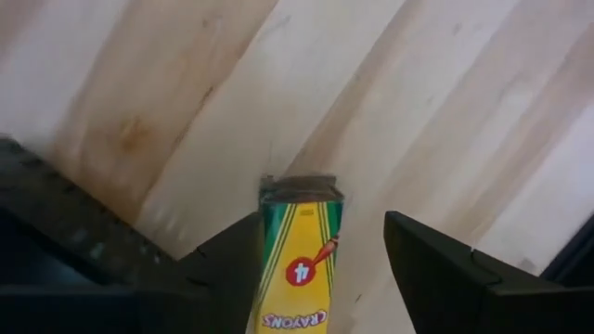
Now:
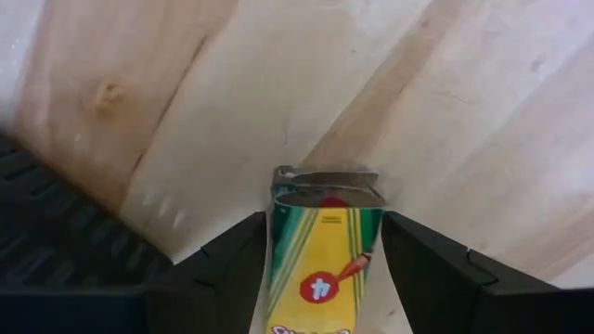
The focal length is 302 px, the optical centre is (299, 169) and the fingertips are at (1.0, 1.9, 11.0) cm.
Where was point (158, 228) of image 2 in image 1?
[165, 238]
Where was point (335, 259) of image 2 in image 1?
[311, 245]
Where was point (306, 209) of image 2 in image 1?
[287, 205]
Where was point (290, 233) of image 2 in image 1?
[276, 226]
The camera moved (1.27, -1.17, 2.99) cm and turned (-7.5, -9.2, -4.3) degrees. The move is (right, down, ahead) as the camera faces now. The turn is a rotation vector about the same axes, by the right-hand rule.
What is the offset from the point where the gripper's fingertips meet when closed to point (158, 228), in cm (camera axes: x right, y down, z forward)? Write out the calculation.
In image 1: (165, 238)
Lens distortion: small
With the camera's turn undone = (165, 238) rotated by (7.5, 9.2, 4.3) degrees = (219, 187)
Disparity in x = 219 - 158 = 61 px
Pixels from centre = 219 - 299 = -80 px
Depth = (focal length * move right - pixels from centre * move ahead) / disparity = (302 * 1.27 - (-80) * 2.99) / 61 = (383.54 - (-239.2)) / 61 = 622.74 / 61 = 10.2 cm
Right of the camera = (x - centre x) * depth / focal length = (158 - 299) * 10.2 / 302 = -4.8 cm
Down from the camera = (y - centre y) * depth / focal length = (228 - 169) * 10.2 / 302 = 2.0 cm
Offset = (right, down, depth) - fingertips = (-4.8, 2.0, 10.2) - (1.0, 1.9, 11.0) = (-5.8, 0.1, -0.8) cm
Between the fingers? no
